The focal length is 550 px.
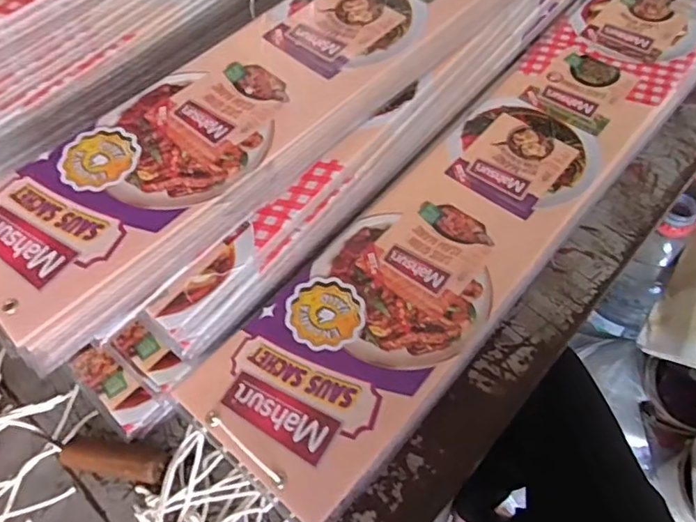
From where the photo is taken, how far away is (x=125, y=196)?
363 millimetres

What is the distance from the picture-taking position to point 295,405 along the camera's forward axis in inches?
13.42

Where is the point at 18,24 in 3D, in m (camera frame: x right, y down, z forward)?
(-0.230, -0.167, 0.405)

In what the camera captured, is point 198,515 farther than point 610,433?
No

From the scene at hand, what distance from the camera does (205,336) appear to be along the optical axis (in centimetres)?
36.1

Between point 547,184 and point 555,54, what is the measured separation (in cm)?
16.1

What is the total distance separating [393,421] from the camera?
33.1 centimetres

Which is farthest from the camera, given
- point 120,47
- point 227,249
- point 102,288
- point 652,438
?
point 652,438

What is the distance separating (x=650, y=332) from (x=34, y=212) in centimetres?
85.7

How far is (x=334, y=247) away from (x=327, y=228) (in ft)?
0.047

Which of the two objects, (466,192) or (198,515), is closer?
(198,515)

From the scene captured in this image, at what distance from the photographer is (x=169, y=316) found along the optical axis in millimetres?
356

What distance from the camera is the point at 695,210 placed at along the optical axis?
0.862 meters

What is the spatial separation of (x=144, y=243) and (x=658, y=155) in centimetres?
41.6

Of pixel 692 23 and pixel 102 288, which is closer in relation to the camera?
pixel 102 288

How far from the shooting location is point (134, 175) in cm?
37.3

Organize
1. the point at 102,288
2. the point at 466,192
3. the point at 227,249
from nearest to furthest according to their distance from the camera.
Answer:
the point at 102,288, the point at 227,249, the point at 466,192

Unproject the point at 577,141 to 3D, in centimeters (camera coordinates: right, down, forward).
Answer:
(19.1, -9.9, 43.5)

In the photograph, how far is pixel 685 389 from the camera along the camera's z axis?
3.185 ft

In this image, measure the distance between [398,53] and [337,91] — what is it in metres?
0.058

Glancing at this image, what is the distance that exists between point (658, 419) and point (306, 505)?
918mm

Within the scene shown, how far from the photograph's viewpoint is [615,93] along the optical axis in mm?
459

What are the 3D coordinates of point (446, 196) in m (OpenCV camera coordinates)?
(0.078, -0.050, 0.420)
